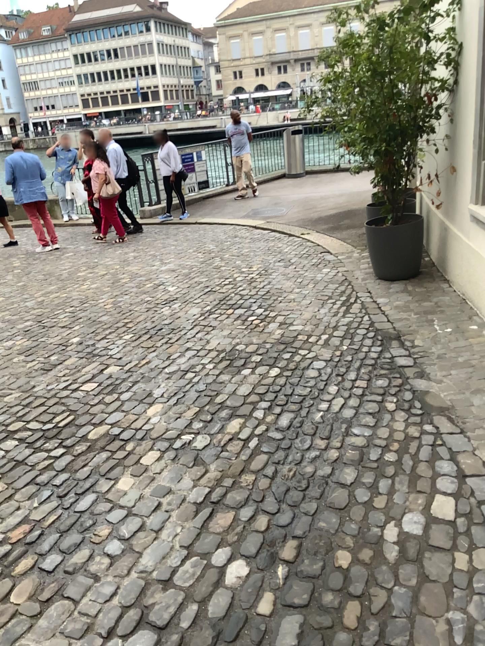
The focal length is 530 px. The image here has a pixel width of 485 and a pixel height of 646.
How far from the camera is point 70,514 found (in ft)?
7.57

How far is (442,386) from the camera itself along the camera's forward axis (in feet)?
10.1

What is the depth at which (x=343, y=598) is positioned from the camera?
179 centimetres

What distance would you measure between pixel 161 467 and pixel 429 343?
206 centimetres

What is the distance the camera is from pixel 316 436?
2.73 meters

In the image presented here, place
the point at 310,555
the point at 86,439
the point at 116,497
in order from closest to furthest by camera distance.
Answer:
the point at 310,555 < the point at 116,497 < the point at 86,439

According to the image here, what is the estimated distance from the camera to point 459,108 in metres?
4.14

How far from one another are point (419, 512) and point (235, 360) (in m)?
1.79

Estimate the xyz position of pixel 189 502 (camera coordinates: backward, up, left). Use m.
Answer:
(-2.32, -0.81, 0.23)

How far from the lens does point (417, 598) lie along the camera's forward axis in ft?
5.81

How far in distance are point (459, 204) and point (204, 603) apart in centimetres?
364

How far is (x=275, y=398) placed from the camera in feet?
10.3

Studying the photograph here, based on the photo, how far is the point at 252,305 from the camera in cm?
473

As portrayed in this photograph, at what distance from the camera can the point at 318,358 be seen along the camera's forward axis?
142 inches

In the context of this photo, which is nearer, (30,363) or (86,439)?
(86,439)

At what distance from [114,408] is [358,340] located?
5.81ft

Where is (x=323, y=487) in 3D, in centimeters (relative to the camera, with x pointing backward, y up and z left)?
(-234, -75, -36)

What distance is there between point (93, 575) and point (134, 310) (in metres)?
3.15

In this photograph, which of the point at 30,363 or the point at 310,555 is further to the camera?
the point at 30,363

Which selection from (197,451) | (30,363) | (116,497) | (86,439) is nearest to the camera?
(116,497)

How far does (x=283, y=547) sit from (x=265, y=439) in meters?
0.77

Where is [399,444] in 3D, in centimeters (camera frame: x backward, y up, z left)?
(-259, -62, -77)

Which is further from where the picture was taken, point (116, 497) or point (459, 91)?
point (459, 91)
